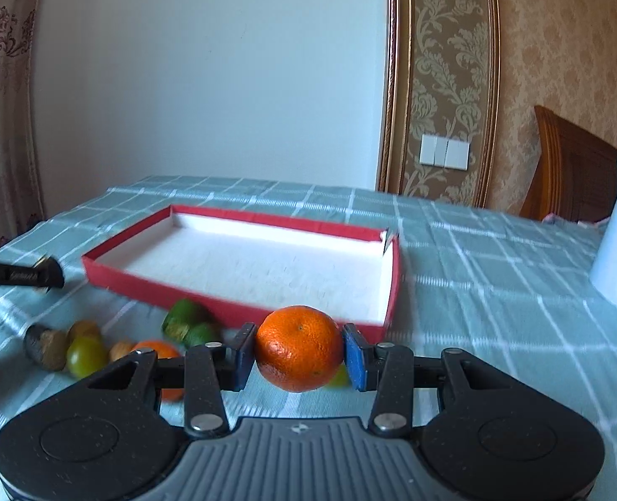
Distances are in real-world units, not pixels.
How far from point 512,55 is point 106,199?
4.420ft

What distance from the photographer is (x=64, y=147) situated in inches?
32.84

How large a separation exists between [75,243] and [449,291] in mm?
522

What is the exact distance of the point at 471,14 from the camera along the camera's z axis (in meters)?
0.69

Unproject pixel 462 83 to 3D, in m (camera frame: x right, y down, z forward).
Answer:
(0.485, -0.524, 0.792)

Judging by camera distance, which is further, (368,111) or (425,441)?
(368,111)

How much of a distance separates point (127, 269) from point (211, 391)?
0.32 metres

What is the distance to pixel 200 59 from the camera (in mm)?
788

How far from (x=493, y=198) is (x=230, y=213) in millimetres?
1008

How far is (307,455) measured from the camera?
4.7 centimetres

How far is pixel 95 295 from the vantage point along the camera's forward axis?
0.909 feet

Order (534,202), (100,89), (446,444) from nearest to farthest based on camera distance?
1. (446,444)
2. (100,89)
3. (534,202)

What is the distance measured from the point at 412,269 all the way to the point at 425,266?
0.88 inches

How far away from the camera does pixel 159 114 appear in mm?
847

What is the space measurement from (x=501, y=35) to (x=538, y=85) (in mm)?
256

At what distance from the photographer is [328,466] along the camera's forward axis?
1.74 inches

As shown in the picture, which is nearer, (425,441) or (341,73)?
(425,441)

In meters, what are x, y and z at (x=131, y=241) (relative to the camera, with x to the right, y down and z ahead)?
(-0.228, -0.012, 0.358)

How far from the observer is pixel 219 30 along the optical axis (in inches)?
29.68

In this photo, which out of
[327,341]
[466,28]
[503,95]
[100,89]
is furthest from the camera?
[503,95]

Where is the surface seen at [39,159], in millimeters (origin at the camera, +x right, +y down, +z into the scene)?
(-1018, -354, 825)

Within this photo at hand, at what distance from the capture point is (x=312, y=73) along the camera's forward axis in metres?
0.83

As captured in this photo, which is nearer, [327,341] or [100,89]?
[327,341]
